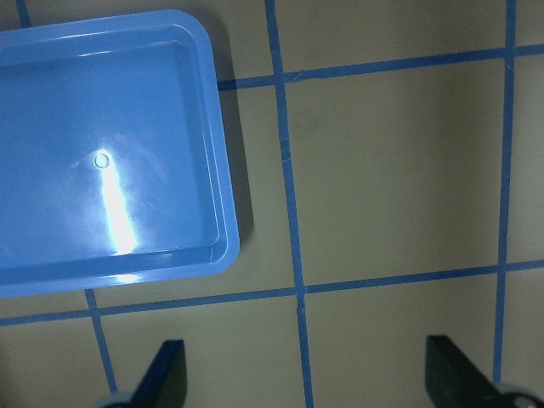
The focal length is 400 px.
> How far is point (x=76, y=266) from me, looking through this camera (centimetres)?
44.2 cm
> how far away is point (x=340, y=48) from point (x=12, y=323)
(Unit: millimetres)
492 mm
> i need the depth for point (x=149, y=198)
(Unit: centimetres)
43.4 cm
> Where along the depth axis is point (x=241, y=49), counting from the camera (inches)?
15.7 in
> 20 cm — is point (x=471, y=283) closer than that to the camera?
no
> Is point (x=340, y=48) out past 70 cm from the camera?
no
